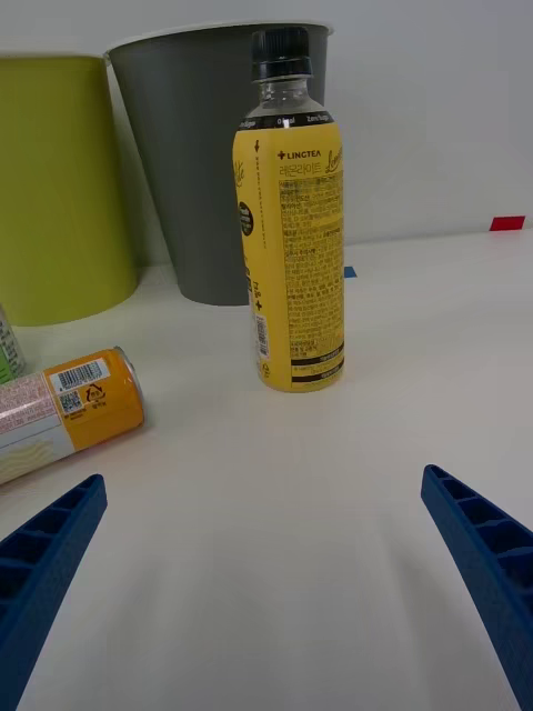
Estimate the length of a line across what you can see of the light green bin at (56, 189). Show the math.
Physical size ≈ 23.1 cm
Edge pixels: (70, 56), (70, 320)
Size in pixels = 320 − 56 = 264 px
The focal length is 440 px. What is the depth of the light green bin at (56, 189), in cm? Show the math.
Depth = focal length × physical size ÷ size in pixels = 440 × 23.1 ÷ 264 = 38.5 cm
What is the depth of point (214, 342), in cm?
37.5
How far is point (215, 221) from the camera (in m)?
0.393
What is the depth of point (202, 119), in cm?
34.3
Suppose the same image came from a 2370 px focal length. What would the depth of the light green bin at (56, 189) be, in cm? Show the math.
Depth = focal length × physical size ÷ size in pixels = 2370 × 23.1 ÷ 264 = 207.4 cm
